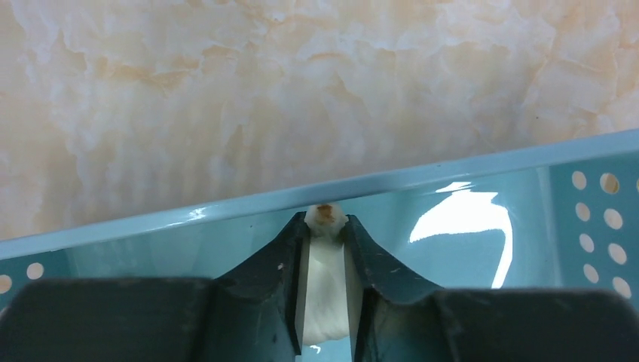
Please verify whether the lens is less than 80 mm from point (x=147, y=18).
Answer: nope
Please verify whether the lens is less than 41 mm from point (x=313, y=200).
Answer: nope
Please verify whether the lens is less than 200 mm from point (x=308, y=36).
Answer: yep
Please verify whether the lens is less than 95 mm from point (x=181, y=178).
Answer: nope
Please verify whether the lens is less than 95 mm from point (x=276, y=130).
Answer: nope
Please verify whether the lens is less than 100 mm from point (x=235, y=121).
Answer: nope
